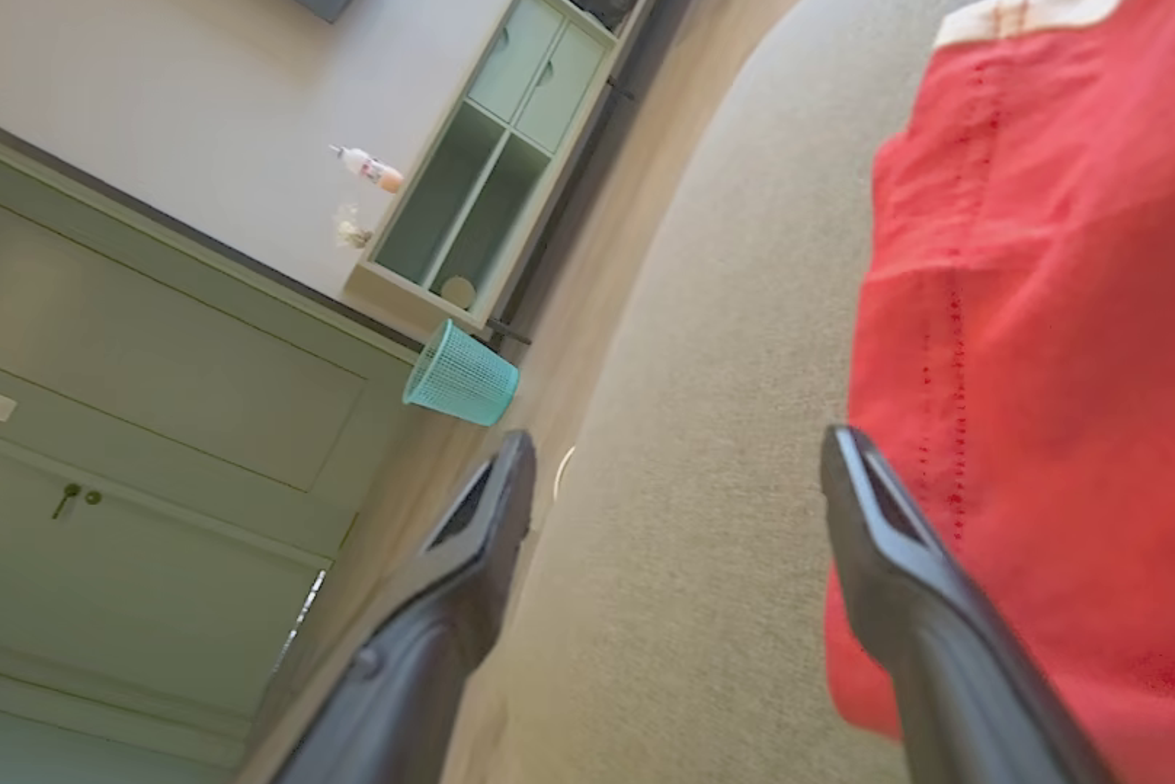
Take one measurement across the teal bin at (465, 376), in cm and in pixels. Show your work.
Physical size ≈ 21.0 cm
Edges: (448, 414), (481, 344)
Size in pixels = sqrt((481 - 448)^2 + (414 - 344)^2) = 77 px
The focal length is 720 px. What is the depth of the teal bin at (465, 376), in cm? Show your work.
Distance from the camera = focal length * physical size / size in pixels = 720 * 21.0 / 77 = 196.4 cm
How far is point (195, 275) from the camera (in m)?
2.558
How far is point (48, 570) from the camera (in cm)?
256.3
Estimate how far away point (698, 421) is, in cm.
29.1
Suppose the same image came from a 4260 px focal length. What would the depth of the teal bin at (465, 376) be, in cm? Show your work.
Distance from the camera = focal length * physical size / size in pixels = 4260 * 21.0 / 77 = 1161.8 cm
